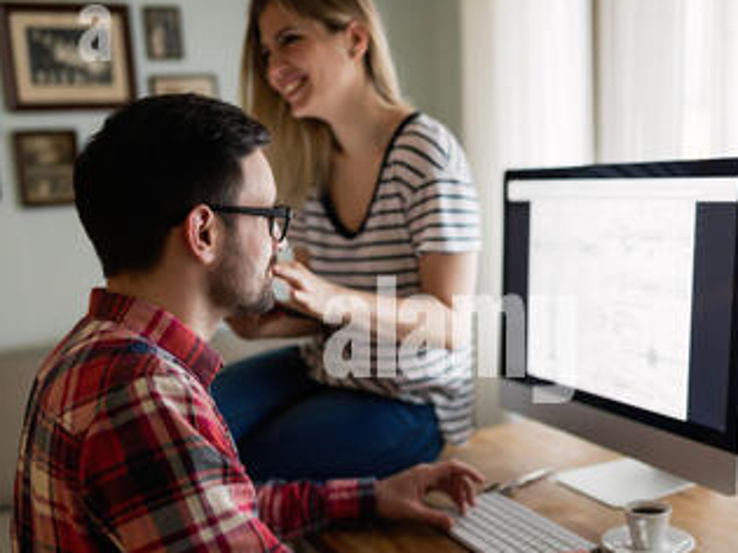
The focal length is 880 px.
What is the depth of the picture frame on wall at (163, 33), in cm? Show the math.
Edge pixels: (163, 5), (163, 60)
Physical size ~ 16.3 cm
Size in pixels = 60 - 5 = 55 px
Distance from the camera = focal length * physical size / size in pixels = 880 * 16.3 / 55 = 260.8 cm
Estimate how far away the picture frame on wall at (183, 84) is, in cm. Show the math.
Edge pixels: (148, 82), (218, 85)
Physical size ~ 21.4 cm
Size in pixels = sqrt((218 - 148)**2 + (85 - 82)**2) = 70 px
Distance from the camera = focal length * physical size / size in pixels = 880 * 21.4 / 70 = 269.0 cm
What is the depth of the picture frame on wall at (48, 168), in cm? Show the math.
Edge pixels: (44, 130), (44, 208)
Physical size ~ 22.5 cm
Size in pixels = 208 - 130 = 78 px
Distance from the camera = focal length * physical size / size in pixels = 880 * 22.5 / 78 = 253.8 cm
